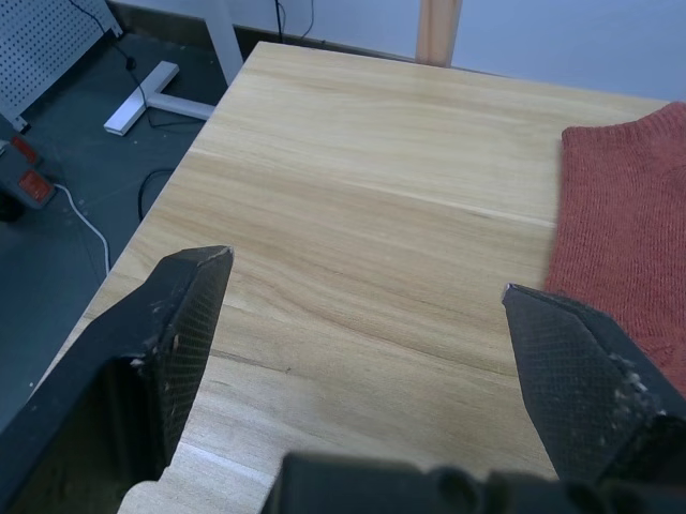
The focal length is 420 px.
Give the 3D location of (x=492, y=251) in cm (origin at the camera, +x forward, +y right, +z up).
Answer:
(20.3, 7.2, 0.3)

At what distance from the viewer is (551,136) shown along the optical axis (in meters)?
0.23

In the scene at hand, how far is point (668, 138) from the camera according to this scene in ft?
0.70

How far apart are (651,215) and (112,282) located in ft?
0.89

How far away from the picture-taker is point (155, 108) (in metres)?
1.33

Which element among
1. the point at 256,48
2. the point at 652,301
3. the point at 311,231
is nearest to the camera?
the point at 652,301

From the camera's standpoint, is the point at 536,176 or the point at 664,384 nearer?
the point at 664,384

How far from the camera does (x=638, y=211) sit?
191 mm

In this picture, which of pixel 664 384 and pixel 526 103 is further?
pixel 526 103

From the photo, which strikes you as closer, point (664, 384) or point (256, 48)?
point (664, 384)

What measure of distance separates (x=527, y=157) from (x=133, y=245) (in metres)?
0.23

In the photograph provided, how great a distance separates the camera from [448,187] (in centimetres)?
22.9

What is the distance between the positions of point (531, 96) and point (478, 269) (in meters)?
0.13

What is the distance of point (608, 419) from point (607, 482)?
0.034 feet

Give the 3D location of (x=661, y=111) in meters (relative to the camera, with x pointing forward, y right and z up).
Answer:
(0.223, 0.171, 0.078)

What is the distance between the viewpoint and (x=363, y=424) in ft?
0.57

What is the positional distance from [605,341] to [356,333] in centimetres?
13.2

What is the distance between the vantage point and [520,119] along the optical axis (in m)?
0.24

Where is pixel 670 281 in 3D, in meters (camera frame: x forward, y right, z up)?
(0.170, 0.134, -0.010)

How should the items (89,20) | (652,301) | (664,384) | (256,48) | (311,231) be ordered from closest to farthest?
1. (664,384)
2. (652,301)
3. (311,231)
4. (256,48)
5. (89,20)

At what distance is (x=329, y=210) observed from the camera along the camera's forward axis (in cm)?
23.6

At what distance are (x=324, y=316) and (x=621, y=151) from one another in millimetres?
172

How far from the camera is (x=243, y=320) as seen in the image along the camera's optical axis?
0.692 ft
